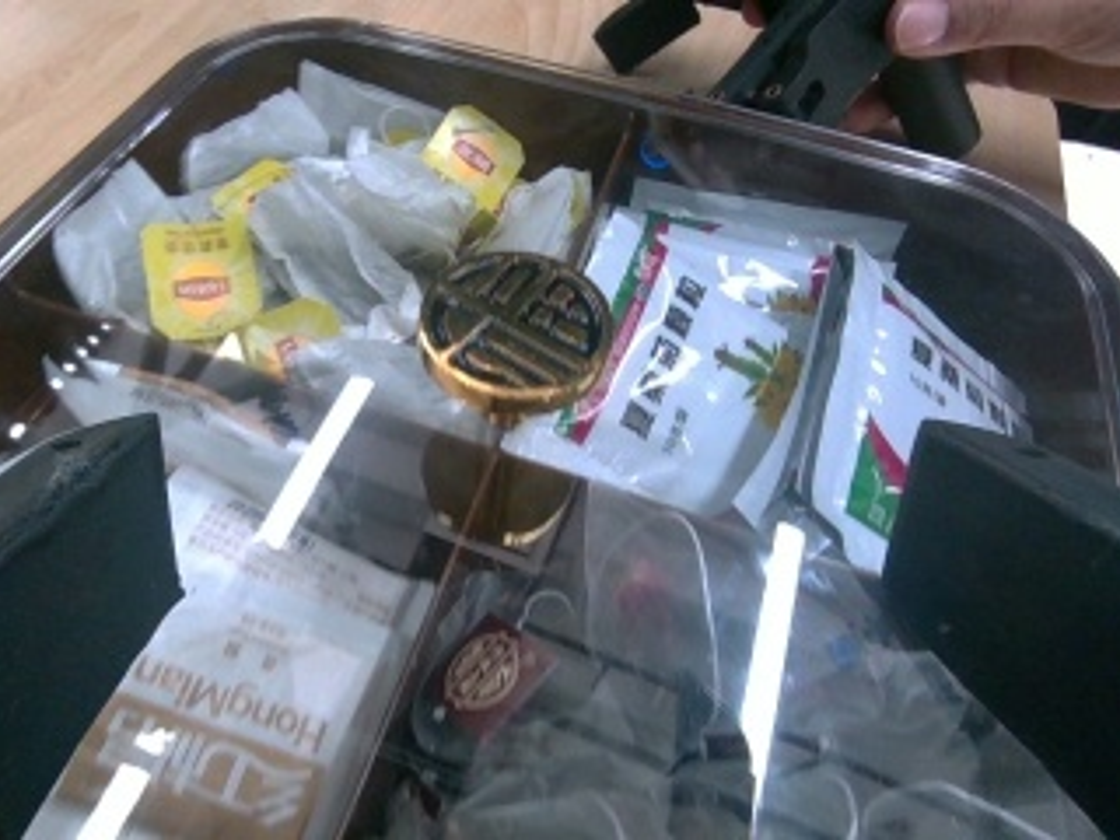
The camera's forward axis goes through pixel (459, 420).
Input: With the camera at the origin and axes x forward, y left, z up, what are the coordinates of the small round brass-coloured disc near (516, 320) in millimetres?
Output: (126, -9, 17)
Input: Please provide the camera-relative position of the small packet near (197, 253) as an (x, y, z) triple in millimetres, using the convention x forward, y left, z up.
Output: (200, 69, 44)
